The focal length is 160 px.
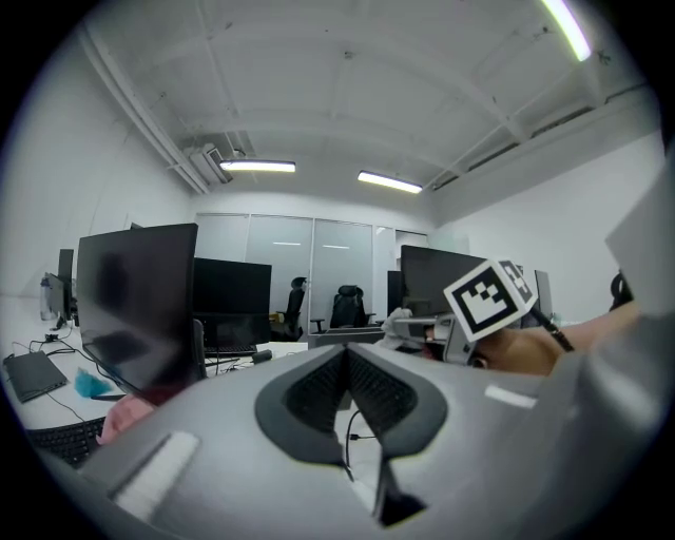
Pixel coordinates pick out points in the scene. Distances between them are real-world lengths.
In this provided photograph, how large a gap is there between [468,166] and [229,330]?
4437 mm

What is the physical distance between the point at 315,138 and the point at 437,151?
2.278 metres

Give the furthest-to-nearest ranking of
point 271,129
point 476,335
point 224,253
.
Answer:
point 224,253 → point 271,129 → point 476,335

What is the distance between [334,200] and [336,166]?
33.09 inches

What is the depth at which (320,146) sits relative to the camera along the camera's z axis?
99.76 inches

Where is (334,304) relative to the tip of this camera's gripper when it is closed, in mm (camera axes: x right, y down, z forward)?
(-106, 521, 2325)

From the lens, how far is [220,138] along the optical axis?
1.948 meters

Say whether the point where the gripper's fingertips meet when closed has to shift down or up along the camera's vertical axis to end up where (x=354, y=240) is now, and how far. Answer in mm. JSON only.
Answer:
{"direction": "up", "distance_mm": 558}

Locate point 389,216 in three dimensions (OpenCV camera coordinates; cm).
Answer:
(102.7, -107.9, 320.0)

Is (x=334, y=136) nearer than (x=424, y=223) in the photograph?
Yes

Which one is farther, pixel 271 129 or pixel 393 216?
pixel 393 216

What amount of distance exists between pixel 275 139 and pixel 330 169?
1217 mm

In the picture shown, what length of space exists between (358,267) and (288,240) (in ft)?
4.419

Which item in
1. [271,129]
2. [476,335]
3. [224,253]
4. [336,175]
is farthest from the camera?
[336,175]

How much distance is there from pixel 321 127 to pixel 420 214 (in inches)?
108.37

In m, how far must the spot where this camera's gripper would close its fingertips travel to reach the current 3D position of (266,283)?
0.671

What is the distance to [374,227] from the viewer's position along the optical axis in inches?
121.82

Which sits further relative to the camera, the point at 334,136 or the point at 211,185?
the point at 211,185

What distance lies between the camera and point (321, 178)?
115.49 inches

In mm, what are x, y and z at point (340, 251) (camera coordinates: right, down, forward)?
(-19, -294, 2886)

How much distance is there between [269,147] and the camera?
2.467m

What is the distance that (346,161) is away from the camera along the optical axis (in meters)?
2.964

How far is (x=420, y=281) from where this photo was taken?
0.304 meters

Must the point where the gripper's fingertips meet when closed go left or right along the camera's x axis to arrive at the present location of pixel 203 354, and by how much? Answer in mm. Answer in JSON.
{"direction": "left", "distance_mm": 427}

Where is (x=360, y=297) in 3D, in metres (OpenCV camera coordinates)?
(0.291, 0.466, 2.391)

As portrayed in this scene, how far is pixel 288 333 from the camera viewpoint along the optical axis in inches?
71.03

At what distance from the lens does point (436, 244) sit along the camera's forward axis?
119.68 inches
